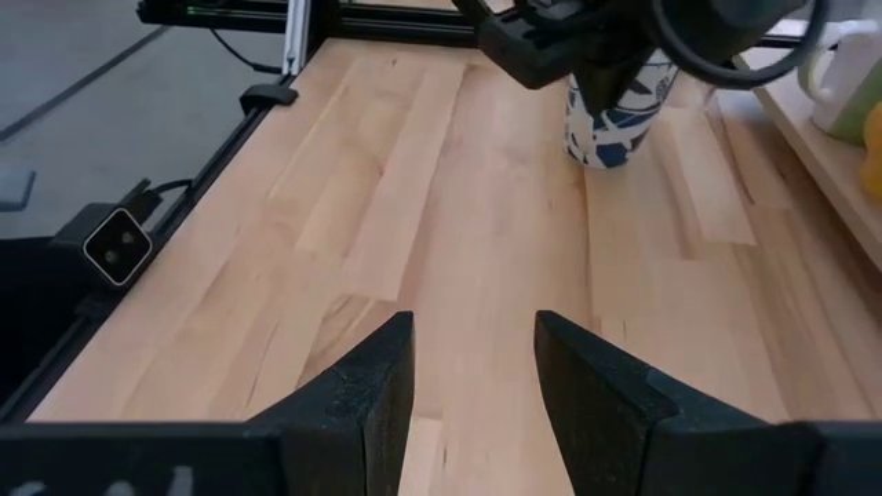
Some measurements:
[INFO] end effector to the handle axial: 280 mm
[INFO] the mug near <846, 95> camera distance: 354 mm
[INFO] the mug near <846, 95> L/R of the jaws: right
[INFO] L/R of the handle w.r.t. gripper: right
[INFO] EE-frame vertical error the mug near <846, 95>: up: 47 mm
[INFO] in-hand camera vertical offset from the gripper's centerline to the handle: up: 94 mm
